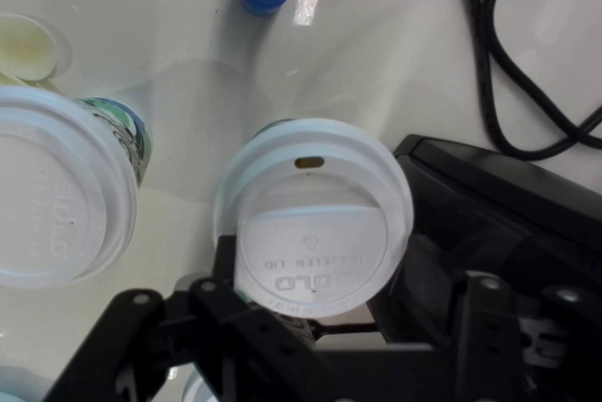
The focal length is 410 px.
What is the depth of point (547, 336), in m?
0.11
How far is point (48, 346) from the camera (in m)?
0.35
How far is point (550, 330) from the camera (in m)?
0.11
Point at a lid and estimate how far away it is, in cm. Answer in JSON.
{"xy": [27, 200], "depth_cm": 16.5}
